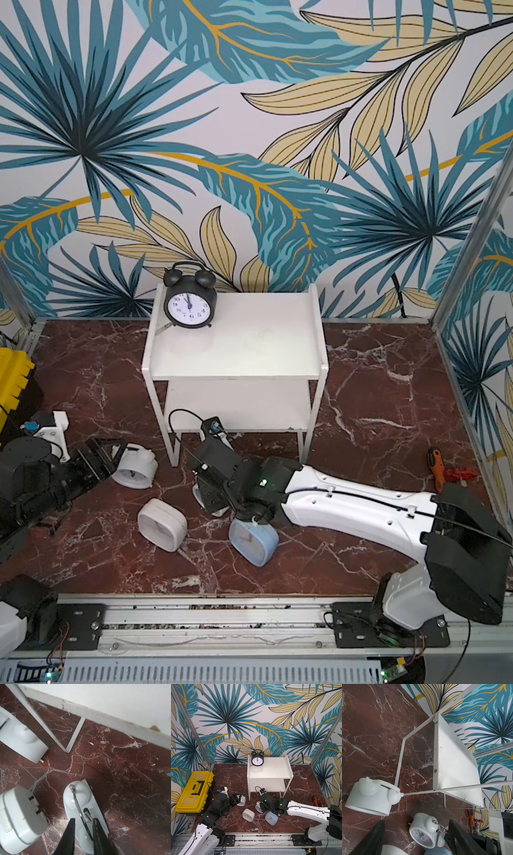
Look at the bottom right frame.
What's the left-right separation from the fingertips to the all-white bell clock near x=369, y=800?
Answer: left by 8.2cm
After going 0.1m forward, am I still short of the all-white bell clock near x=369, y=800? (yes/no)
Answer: no
